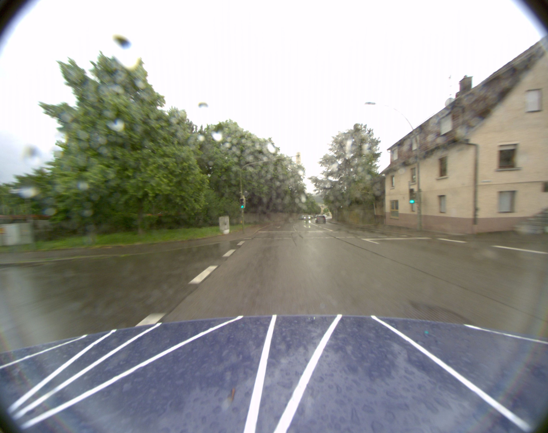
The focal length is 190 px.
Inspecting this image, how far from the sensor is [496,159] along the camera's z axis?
10486 millimetres

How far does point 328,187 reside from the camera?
3972 centimetres

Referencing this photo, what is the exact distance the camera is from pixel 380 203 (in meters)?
25.9

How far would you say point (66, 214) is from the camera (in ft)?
40.3

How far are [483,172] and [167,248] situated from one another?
17776 mm

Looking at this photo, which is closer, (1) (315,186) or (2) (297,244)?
(2) (297,244)

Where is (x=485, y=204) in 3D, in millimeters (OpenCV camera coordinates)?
(11708, -793, 10709)

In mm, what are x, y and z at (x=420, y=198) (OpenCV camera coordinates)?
(10798, -1531, 14261)

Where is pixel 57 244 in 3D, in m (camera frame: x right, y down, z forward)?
(-11.81, 1.39, 10.42)

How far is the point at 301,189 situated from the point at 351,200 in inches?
1106

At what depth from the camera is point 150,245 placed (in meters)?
10.4

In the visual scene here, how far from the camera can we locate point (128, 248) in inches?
388

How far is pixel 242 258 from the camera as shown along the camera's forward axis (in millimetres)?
7683

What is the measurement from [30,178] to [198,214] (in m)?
9.56

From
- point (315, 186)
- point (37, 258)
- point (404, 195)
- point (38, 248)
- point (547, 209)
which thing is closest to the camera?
point (37, 258)

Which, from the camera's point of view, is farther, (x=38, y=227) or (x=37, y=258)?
(x=38, y=227)

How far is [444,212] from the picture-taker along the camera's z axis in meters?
13.2

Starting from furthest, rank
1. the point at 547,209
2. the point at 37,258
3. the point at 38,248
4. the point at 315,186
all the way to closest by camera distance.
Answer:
1. the point at 315,186
2. the point at 547,209
3. the point at 38,248
4. the point at 37,258

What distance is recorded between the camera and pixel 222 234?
15.3 meters

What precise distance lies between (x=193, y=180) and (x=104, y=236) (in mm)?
6717

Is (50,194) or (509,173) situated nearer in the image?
(50,194)

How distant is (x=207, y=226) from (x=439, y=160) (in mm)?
19766

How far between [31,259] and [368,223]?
29.4 m
